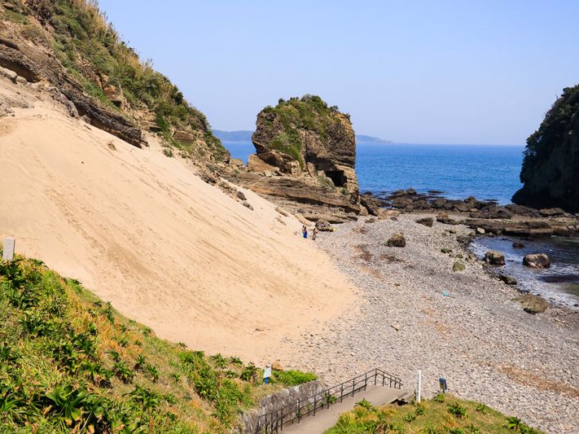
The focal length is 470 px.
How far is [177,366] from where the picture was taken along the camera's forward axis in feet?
41.8

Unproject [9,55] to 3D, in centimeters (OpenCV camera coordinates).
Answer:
(-1608, -925, 2707)

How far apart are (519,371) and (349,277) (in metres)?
13.4

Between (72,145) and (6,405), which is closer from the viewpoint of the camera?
(6,405)

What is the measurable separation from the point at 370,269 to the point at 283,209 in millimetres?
16470

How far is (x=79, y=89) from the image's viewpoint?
106 ft

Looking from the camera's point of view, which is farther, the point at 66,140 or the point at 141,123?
the point at 141,123

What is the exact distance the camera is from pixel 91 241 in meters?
20.6

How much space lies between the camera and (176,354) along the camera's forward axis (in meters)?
13.8

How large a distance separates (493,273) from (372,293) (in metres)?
16.4

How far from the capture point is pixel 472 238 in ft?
187

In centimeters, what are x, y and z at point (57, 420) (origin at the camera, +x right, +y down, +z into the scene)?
(-340, 298, 691)

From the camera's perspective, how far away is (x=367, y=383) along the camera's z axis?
18539 mm

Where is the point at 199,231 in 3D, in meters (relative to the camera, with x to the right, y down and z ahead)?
(-5.14, 0.83, 26.76)

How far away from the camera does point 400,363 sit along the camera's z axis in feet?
68.2

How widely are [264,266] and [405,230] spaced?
29821 mm

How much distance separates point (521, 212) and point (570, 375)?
58590 mm

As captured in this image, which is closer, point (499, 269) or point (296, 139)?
point (499, 269)

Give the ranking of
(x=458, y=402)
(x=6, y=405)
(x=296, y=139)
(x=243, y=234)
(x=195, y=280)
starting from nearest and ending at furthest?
(x=6, y=405) → (x=458, y=402) → (x=195, y=280) → (x=243, y=234) → (x=296, y=139)

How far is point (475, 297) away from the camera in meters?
32.8

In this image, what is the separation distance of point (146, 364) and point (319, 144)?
55664mm

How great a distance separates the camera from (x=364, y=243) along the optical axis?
45.4 metres

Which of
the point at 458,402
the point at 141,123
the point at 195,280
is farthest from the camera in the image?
the point at 141,123
